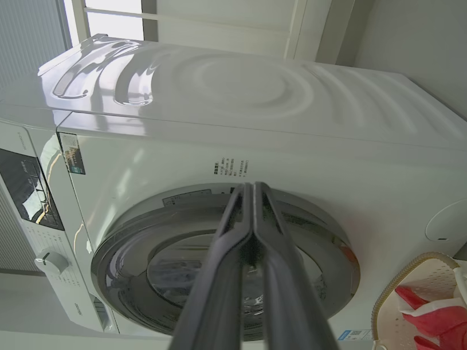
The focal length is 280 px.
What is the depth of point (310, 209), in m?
0.435
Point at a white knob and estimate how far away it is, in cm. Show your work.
Position in the image: (51, 262)
Edges: (40, 253), (61, 271)
Size in the image = √((61 - 40)² + (271 - 253)²) = 28 px
True size ≈ 5.5 cm
Depth = focal length · true size / size in the image = 280 · 5.5 / 28 = 55.0 cm
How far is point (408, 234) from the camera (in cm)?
48.3
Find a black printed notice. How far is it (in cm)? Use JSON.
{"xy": [69, 141], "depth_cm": 38.9}
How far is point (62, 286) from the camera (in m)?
0.615
